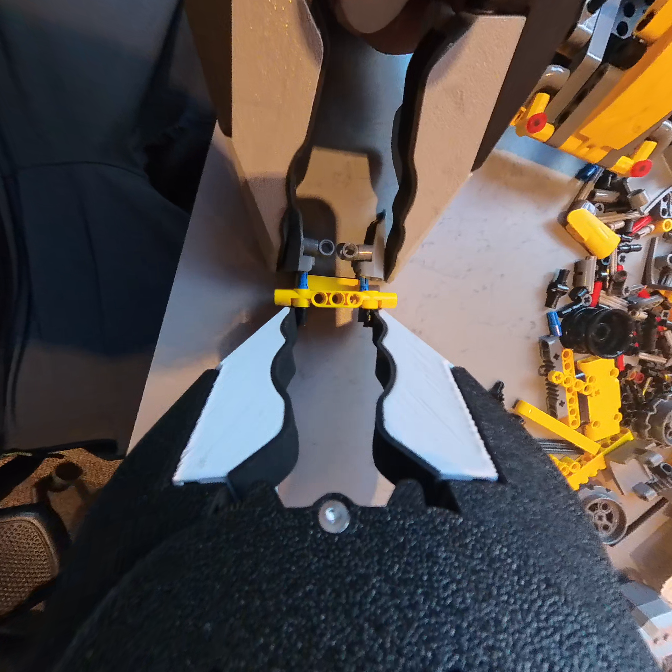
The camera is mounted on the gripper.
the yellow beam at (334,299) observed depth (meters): 0.135
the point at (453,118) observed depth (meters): 0.093
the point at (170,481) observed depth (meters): 0.061
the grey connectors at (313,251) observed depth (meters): 0.134
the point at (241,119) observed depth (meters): 0.090
